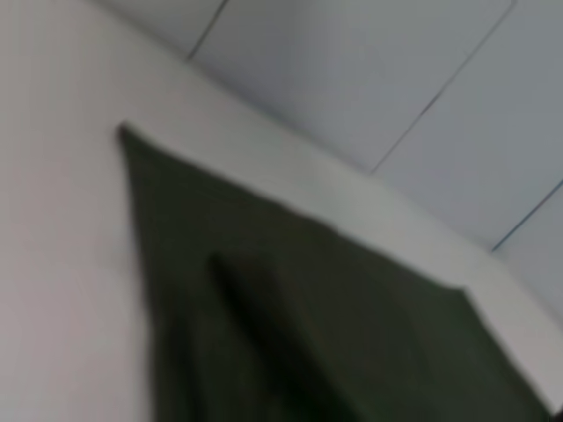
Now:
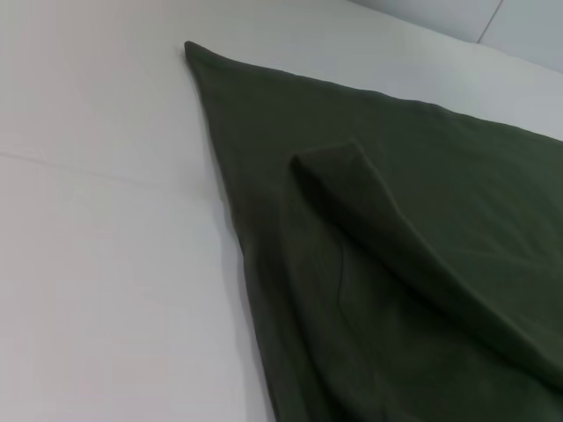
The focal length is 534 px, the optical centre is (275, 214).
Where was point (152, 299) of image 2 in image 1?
[63, 363]
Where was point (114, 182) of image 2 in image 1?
[40, 244]
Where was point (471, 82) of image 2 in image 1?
[359, 208]
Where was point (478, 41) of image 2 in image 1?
[372, 173]
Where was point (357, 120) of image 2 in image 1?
[263, 224]
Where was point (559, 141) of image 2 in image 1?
[422, 273]
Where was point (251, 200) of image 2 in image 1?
[164, 282]
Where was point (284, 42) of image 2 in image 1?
[208, 141]
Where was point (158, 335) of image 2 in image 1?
[66, 399]
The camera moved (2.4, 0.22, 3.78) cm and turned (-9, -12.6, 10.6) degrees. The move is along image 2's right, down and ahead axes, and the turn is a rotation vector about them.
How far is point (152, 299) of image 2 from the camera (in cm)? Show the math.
Match in image 1: (63, 363)
Lens distortion: small
Corrected for the turn = (63, 363) rotated by (9, 12.6, -10.6) degrees = (215, 293)
Shift in x = 215 - 152 = 63 px
Pixels from centre = 215 - 275 = -60 px
Depth = (focal length * move right - pixels from centre * move ahead) / shift = (534 * 2.4 - (-60) * 3.78) / 63 = (1281.6 - (-226.8)) / 63 = 1508.4 / 63 = 23.9 cm
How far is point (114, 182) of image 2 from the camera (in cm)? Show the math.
Match in image 1: (40, 244)
Lens distortion: small
Corrected for the turn = (40, 244) rotated by (9, 12.6, -10.6) degrees = (171, 190)
Shift in x = 171 - 114 = 57 px
Pixels from centre = 171 - 275 = -104 px
Depth = (focal length * move right - pixels from centre * move ahead) / shift = (534 * 2.4 - (-104) * 3.78) / 57 = (1281.6 - (-393.12)) / 57 = 1674.72 / 57 = 29.4 cm
